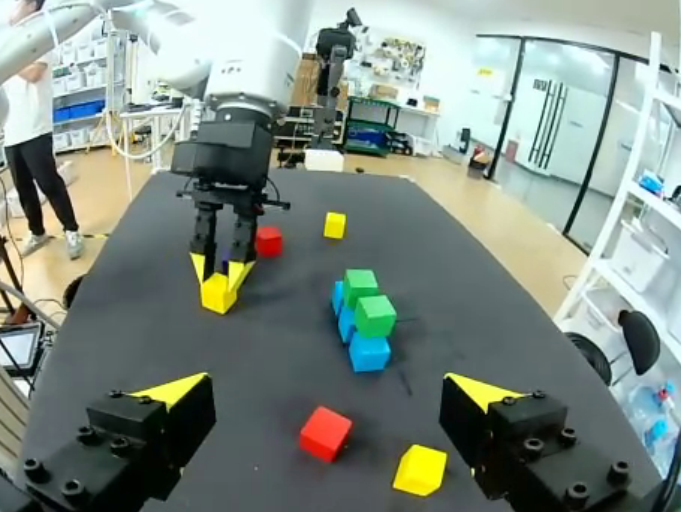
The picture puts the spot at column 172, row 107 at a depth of 1780 mm.
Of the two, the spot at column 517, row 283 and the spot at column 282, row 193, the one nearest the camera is the spot at column 517, row 283.
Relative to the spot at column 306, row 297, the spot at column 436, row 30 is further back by 3369 mm.
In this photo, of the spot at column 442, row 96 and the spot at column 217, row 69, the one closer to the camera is the spot at column 217, row 69.
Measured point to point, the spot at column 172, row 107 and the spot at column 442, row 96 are 4061 mm apart.
